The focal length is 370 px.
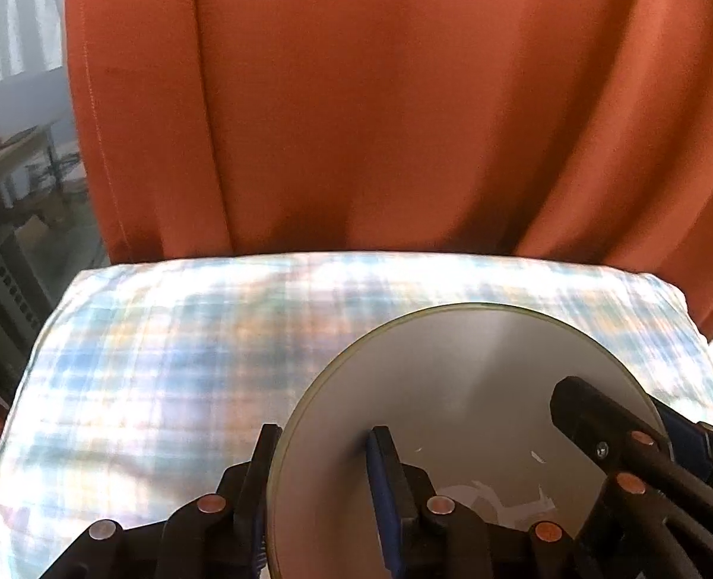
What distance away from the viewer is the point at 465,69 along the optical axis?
335mm

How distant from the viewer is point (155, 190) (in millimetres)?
386

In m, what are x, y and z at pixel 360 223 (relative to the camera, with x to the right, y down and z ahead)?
(0.006, -0.089, 0.487)

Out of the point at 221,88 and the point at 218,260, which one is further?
the point at 218,260

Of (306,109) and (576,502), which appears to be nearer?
(576,502)

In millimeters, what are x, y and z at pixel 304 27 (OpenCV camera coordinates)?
(-41, -255, 283)

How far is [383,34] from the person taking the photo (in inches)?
11.81

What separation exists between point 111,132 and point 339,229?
1.063ft

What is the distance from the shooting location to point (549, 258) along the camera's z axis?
561mm

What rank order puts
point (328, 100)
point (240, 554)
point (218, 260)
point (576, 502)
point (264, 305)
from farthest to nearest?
1. point (218, 260)
2. point (264, 305)
3. point (328, 100)
4. point (576, 502)
5. point (240, 554)

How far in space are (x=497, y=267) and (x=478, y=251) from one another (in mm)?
40

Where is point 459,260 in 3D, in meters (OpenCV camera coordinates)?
(0.148, -0.045, 0.513)

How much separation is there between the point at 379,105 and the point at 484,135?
0.138 metres

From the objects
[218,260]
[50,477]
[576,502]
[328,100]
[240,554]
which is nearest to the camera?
[240,554]

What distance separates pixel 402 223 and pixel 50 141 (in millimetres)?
2151

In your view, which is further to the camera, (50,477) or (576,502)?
(50,477)

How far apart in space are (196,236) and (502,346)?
0.419 m

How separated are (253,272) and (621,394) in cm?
41.8

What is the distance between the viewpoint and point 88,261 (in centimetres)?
138.1

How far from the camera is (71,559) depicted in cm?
3.9

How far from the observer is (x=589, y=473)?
0.100 meters

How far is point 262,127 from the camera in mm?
357

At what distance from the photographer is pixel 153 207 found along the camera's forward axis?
0.406m
